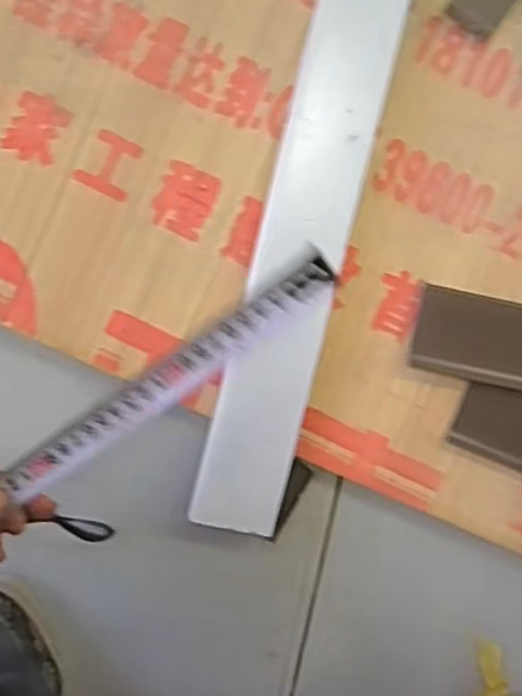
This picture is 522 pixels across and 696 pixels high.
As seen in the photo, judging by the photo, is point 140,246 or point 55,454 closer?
point 55,454

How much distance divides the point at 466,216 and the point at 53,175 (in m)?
0.285

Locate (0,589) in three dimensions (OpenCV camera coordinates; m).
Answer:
(-0.181, 0.168, 0.557)

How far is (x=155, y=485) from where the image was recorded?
56.6 centimetres

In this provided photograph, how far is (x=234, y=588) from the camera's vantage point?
0.574 m

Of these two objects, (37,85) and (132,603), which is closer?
(37,85)

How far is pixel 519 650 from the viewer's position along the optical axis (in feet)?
1.950

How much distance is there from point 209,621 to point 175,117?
35.7 centimetres

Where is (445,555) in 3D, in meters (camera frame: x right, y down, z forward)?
(0.135, 0.152, 0.584)

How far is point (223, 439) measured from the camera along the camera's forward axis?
0.545 metres

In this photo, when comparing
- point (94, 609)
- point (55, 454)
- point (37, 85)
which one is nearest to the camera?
point (55, 454)

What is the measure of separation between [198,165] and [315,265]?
0.182m

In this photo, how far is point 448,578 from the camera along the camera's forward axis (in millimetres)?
588

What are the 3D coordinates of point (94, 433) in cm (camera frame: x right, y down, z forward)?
(-9.1, 4.7, 43.6)

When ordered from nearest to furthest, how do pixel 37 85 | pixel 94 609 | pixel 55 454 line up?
pixel 55 454 < pixel 37 85 < pixel 94 609

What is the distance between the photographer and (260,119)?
0.531 metres

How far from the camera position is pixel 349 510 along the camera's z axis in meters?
0.576

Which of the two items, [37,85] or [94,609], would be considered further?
[94,609]

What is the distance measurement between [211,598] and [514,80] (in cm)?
42.2

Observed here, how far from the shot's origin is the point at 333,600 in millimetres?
588

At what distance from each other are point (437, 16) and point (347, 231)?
6.32 inches

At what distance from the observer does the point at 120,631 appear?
1.900 feet

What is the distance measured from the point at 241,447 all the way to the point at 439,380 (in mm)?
146
